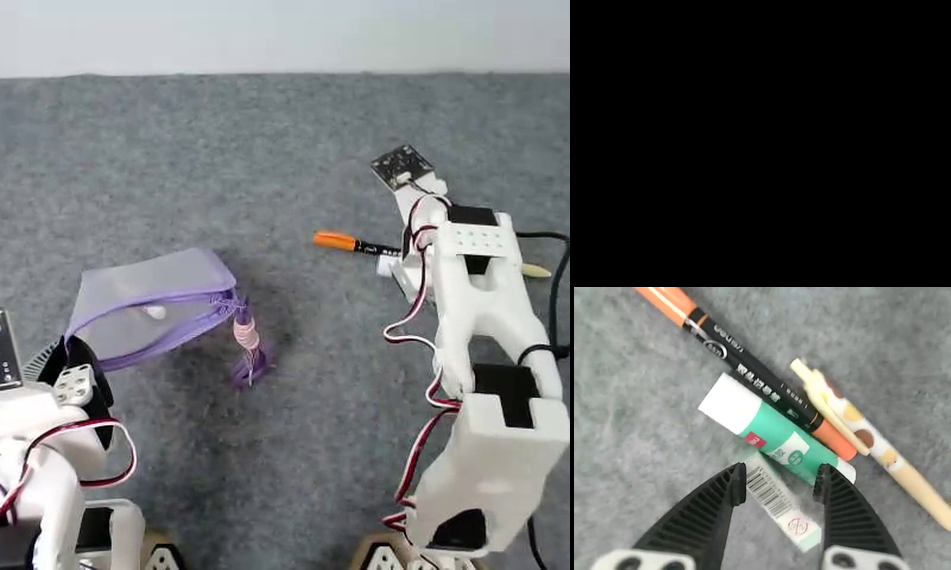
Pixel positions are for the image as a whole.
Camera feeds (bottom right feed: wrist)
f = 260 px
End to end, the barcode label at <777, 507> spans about 1 in.
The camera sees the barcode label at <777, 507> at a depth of 5 in.
